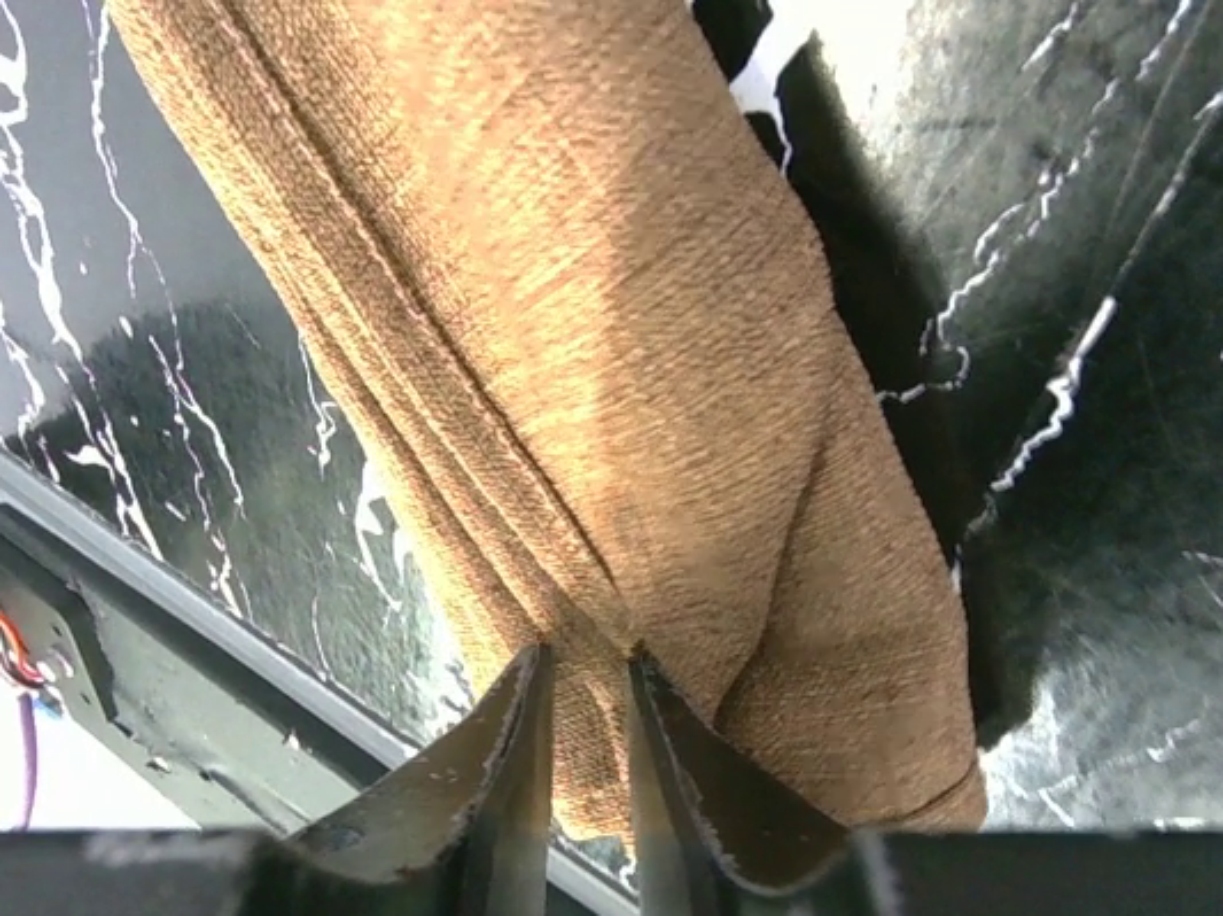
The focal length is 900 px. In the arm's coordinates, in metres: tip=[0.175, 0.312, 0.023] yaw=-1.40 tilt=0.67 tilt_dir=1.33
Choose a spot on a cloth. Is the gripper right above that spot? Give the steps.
Cloth: pixel (515, 212)
Where the gripper would land: (581, 677)
Gap right in the picture: about -0.003 m
Gap up in the picture: about 0.075 m
Picture right, in the arm's axes = (cos(yaw), sin(yaw)) = (cos(-1.40), sin(-1.40)) = (0.170, -0.985)
Picture up, in the arm's axes = (-sin(yaw), cos(yaw)) = (0.985, 0.170)
Move = gap right * picture right + gap up * picture up = -0.003 * (0.170, -0.985) + 0.075 * (0.985, 0.170) = (0.073, 0.016) m
Goal = tip + move = (0.175, 0.312) + (0.073, 0.016) = (0.248, 0.328) m
Length of the move = sqrt(0.073^2 + 0.016^2) = 0.075 m
Lined up (within 0.02 m)? 0.075 >= 0.02, so no
